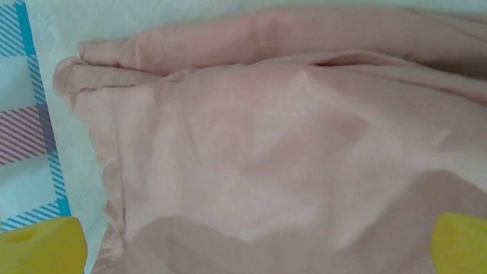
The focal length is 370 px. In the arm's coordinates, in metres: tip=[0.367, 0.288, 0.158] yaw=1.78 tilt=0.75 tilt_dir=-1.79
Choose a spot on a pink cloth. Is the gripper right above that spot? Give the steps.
Pink cloth: at (285, 151)
Where the gripper would land: (425, 125)
Error right in the picture ≈ -0.059 m
Error up in the picture ≈ -0.015 m
Picture right, in the arm's axes = (cos(yaw), sin(yaw)) = (cos(1.78), sin(1.78)) = (-0.208, 0.978)
Picture up, in the arm's axes = (-sin(yaw), cos(yaw)) = (-0.978, -0.208)
Move = error right × picture right + error up × picture up = -0.059 × (-0.208, 0.978) + (-0.015) × (-0.978, -0.208) = (0.027, -0.055) m
Goal = tip + move = (0.367, 0.288) + (0.027, -0.055) = (0.394, 0.233) m
Length of the move = √(0.027² + (-0.055)²) = 0.061 m
Lined up (within 0.02 m)? 0.061 ≥ 0.02, so no
